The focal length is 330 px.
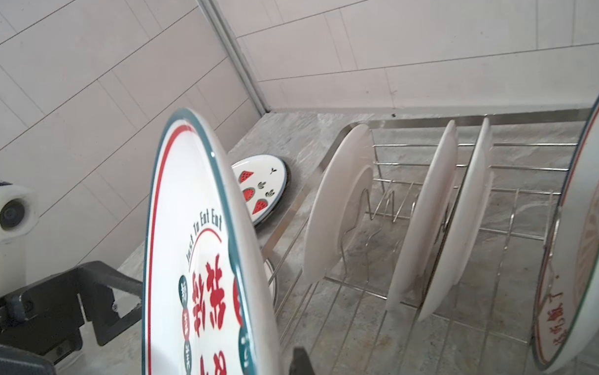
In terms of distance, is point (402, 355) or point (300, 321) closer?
point (402, 355)

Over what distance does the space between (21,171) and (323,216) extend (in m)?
0.628

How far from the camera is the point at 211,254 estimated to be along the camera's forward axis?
149 millimetres

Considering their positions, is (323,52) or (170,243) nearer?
(170,243)

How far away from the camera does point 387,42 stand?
2.027 ft

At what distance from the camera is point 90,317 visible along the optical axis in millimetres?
267

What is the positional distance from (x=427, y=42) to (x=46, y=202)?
774 millimetres

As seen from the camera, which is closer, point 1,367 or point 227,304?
point 227,304

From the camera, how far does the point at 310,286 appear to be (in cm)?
45.7

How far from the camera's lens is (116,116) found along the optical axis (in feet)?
2.309

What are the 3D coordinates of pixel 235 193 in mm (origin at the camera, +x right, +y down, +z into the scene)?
(-17, 2, 85)

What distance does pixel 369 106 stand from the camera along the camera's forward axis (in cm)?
74.3

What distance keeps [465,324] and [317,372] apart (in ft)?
0.529

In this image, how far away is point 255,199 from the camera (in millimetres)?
619

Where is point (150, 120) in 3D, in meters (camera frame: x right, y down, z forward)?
(-0.358, -0.149, 0.758)

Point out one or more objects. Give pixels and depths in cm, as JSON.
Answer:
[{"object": "rack", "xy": [479, 322], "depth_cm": 34.9}]

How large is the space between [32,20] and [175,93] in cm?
29.8

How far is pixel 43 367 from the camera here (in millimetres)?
165
